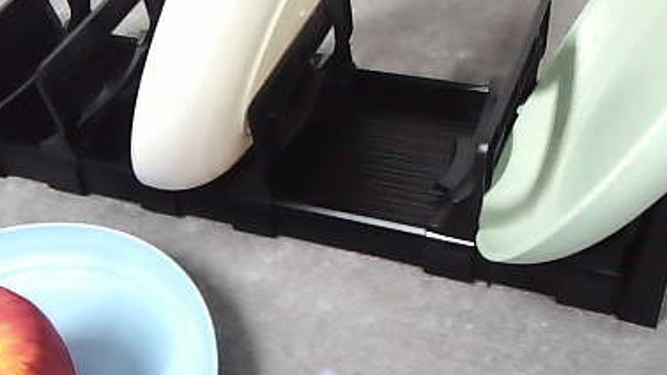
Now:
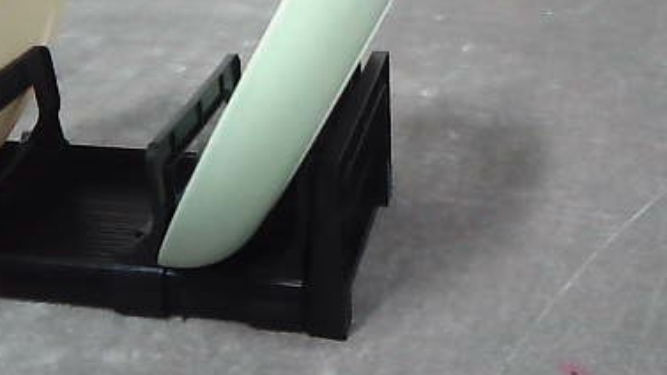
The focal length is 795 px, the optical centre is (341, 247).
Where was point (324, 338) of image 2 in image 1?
[633, 324]
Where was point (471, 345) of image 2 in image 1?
out of view
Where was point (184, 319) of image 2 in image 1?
[489, 285]
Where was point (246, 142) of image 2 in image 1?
[622, 205]
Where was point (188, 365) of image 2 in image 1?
[499, 339]
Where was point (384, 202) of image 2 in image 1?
out of view
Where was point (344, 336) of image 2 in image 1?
[654, 323]
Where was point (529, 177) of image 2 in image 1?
out of view
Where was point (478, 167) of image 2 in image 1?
out of view
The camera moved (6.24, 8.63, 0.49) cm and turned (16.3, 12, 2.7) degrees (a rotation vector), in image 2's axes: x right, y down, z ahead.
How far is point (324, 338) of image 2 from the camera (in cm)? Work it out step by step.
In image 1: (633, 324)
Lens distortion: small
Without the rotation = (633, 324) rotated by (-16.3, -12, -2.7) degrees = (476, 544)
Parallax in y = 544 - 338 = 206 px
Pixels from centre = 544 - 247 = 297 px
Depth = (focal length · move down - pixels from centre · move ahead) / parallax = (795 · 8.63 - 297 · 0.49) / 206 = (6860.85 - 145.53) / 206 = 6715.32 / 206 = 32.6 cm
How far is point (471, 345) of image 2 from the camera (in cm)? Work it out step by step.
In image 1: out of view, so can't triangulate
Depth ≈ 32.0 cm
